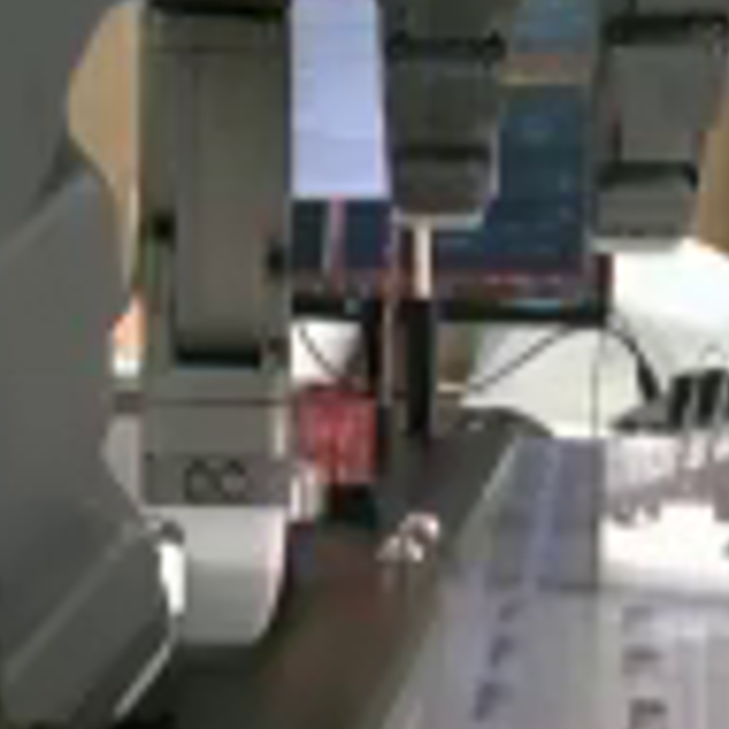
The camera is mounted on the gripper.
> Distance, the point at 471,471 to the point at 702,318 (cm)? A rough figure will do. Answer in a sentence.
The actual distance between the point at 471,471 and the point at 702,318 is close to 84 cm.
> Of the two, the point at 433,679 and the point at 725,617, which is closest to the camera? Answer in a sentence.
From the camera's viewpoint, the closer of the point at 433,679 and the point at 725,617 is the point at 433,679.
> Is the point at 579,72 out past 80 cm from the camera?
yes
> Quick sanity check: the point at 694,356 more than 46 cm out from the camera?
yes
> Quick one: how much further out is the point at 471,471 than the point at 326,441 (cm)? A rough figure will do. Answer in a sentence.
The offset in depth of the point at 471,471 relative to the point at 326,441 is 6 cm.
